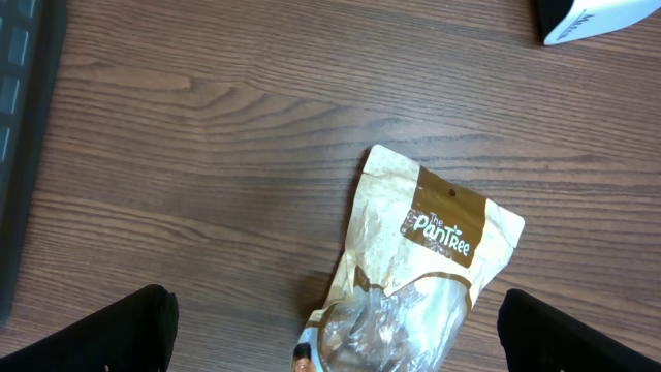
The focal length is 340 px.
[INFO] pixel (475, 261) distance from lens: 27 centimeters.
[INFO] pixel (427, 324) distance from lens: 27 centimeters.
[INFO] pixel (572, 248) distance from lens: 30 centimeters.
[INFO] pixel (453, 176) distance from lens: 30 centimeters.
[INFO] pixel (12, 192) distance from lens: 28 centimeters.
